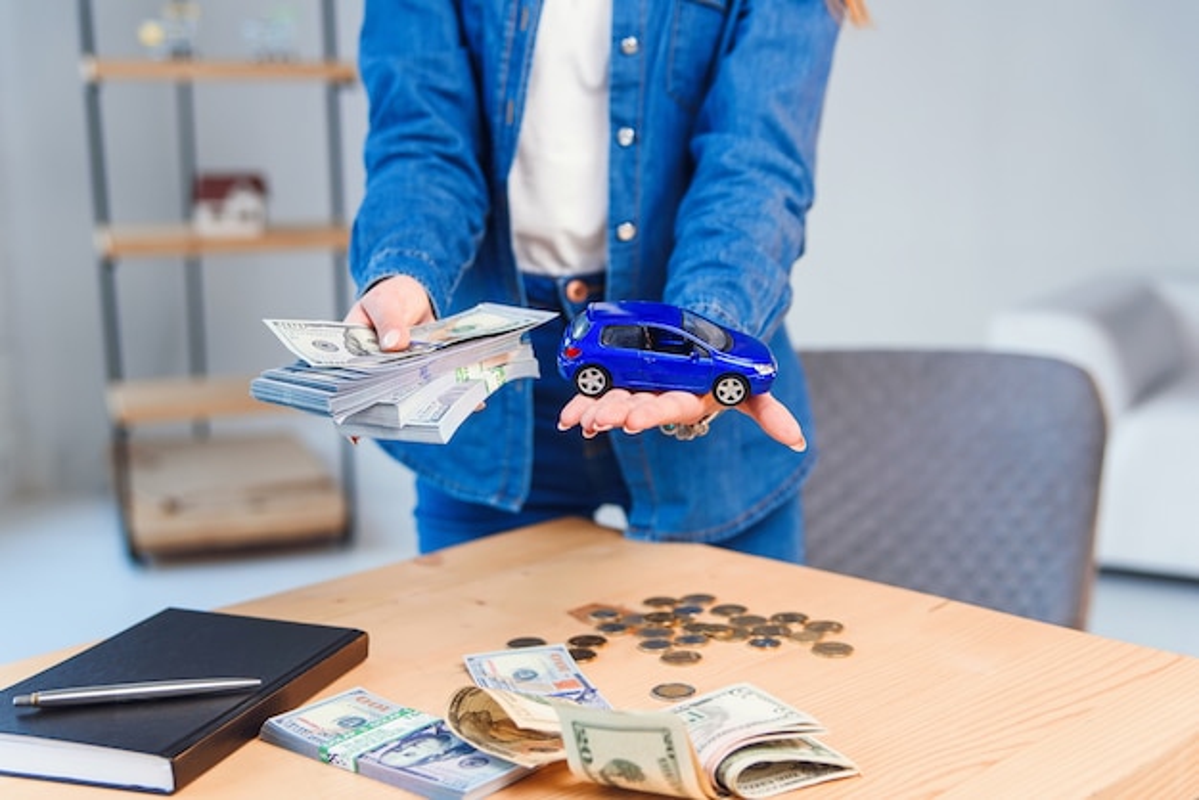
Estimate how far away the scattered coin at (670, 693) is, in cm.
103.0
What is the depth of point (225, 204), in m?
3.715
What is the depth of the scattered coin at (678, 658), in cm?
109.6
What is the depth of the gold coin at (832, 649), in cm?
111.4
